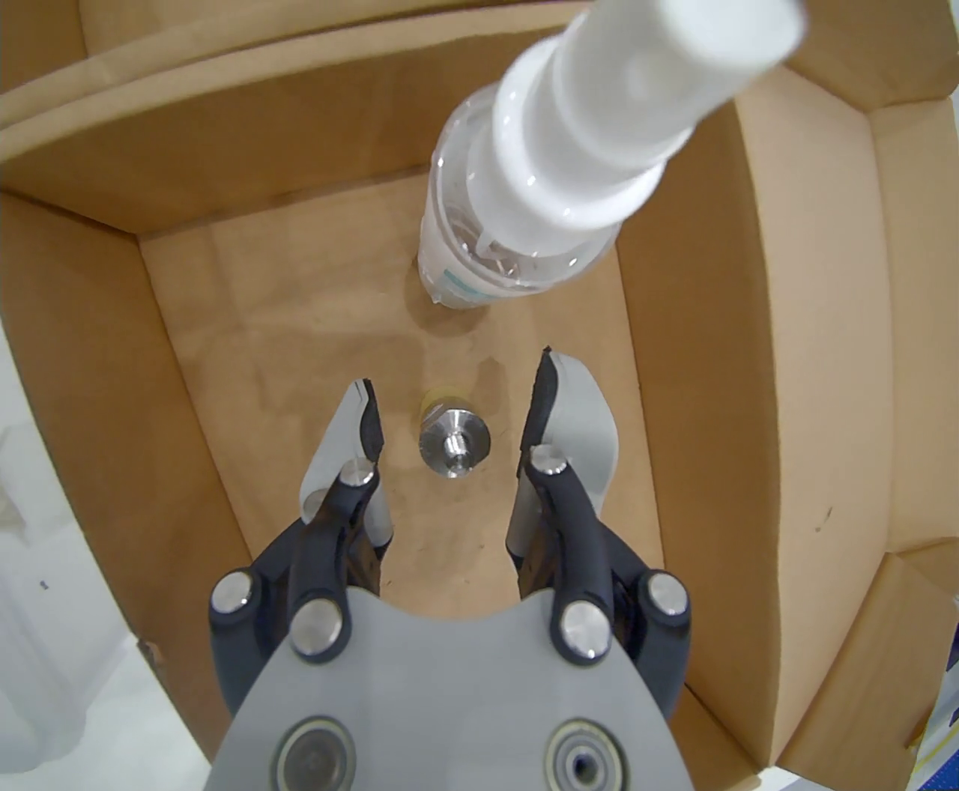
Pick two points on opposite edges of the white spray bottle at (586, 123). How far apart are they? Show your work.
True size ≈ 2.6 cm
Edge pixels: (517, 59), (655, 187)
Apparent size = √((655 - 517)² + (187 - 59)²) = 188 px
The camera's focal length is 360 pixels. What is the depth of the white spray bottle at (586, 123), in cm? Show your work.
Distance from the camera = focal length · true size / apparent size = 360 · 2.6 / 188 = 5.0 cm
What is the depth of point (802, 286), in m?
0.122
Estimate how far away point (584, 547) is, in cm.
6.9
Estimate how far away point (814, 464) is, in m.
0.137
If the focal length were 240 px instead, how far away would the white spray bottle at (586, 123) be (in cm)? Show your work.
Distance from the camera = focal length · true size / apparent size = 240 · 2.6 / 188 = 3.3 cm
